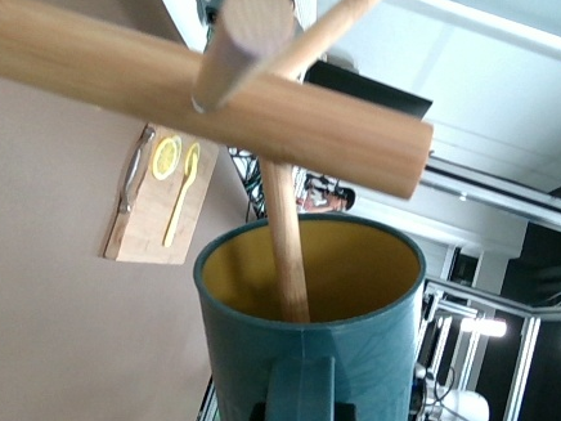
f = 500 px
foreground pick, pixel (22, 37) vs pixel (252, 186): Pixel (22, 37)
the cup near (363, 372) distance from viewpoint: 5.5 inches
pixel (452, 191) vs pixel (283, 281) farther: Pixel (452, 191)
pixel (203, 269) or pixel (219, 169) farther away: Pixel (219, 169)
